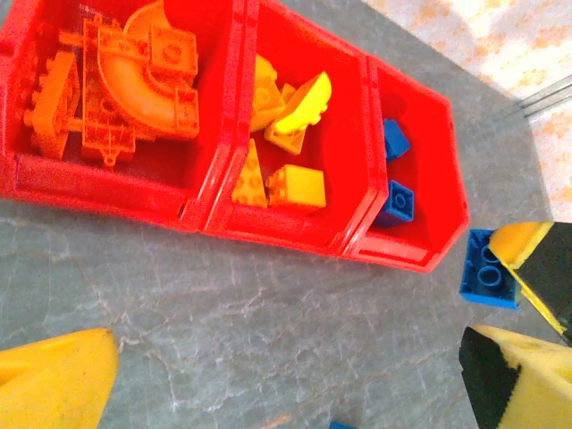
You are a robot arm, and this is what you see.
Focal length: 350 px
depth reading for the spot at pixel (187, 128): 240 millimetres
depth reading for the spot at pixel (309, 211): 304 millimetres
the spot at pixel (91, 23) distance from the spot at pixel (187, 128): 95 millimetres
